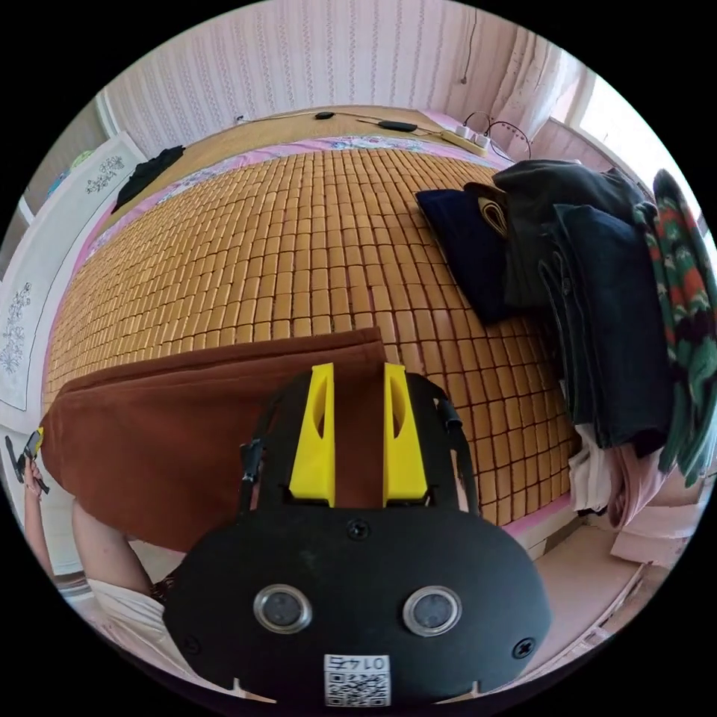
how far away is the spot at pixel (297, 185) from the camera in this shot
No need to be exact. around 12 inches
Of the two, the spot at pixel (432, 333) and the tan bamboo mat at (299, 239), which one is farther back? the tan bamboo mat at (299, 239)
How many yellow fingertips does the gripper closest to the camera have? It has two yellow fingertips.
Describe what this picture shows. A black gripper with yellow fingertips is at a brown piece of clothing on a bed covered with a tiled bamboo mat, with a pile of folded clothes to the right.
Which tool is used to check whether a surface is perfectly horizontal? A spirit level
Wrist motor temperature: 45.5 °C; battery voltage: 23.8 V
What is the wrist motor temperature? 45.5 °C
distance from the tan bamboo mat at (299, 239) to the spot at pixel (297, 185)? No need to be exact. around 7 inches
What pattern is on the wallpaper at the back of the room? Vertical stripes
